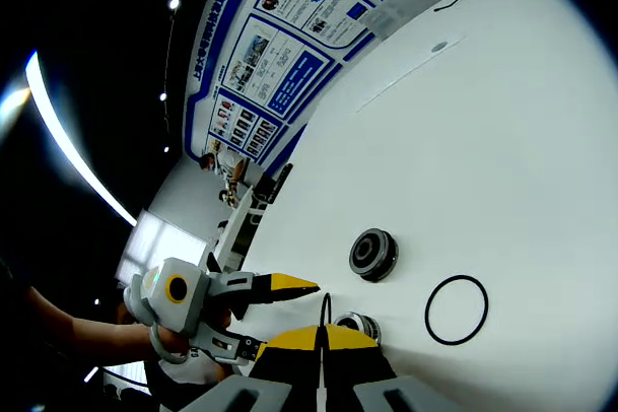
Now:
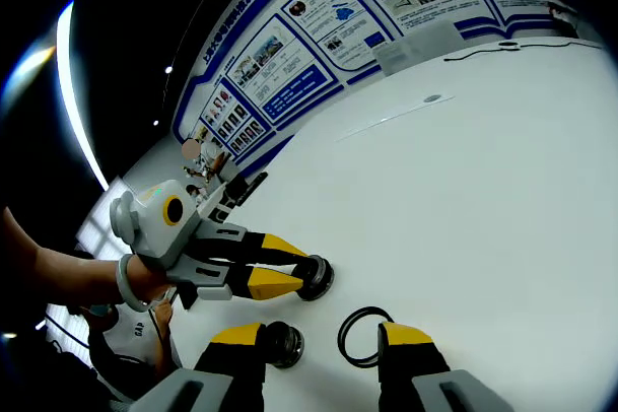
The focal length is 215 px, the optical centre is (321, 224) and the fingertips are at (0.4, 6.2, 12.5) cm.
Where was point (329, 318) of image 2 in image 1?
[406, 294]
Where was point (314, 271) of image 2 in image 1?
[377, 247]
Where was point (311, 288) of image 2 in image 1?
[377, 267]
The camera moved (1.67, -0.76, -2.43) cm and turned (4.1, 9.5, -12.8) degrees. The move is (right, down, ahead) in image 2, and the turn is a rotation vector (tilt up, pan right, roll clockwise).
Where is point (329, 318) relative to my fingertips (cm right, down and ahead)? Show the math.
Same point in image 1: (406, 294)
Lens distortion: too large to triangulate
Estimated depth ≈ 16.8 cm
Right of the camera ≈ 0.6 cm
Down from the camera ≈ 7.9 cm
Offset = (right, down, depth) - fingertips = (0.6, 7.9, 16.8) - (0.4, 6.2, 12.5) = (0.2, 1.7, 4.3) cm
Is that point where the fingertips would close? no
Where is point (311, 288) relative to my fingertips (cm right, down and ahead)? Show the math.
Same point in image 1: (377, 267)
Lens distortion: too large to triangulate
Estimated depth ≈ 18.5 cm
Right of the camera ≈ -1.0 cm
Down from the camera ≈ 5.7 cm
Offset = (right, down, depth) - fingertips = (-1.0, 5.7, 18.5) - (0.4, 6.2, 12.5) = (-1.4, -0.5, 6.0) cm
Is that point where the fingertips would close? no
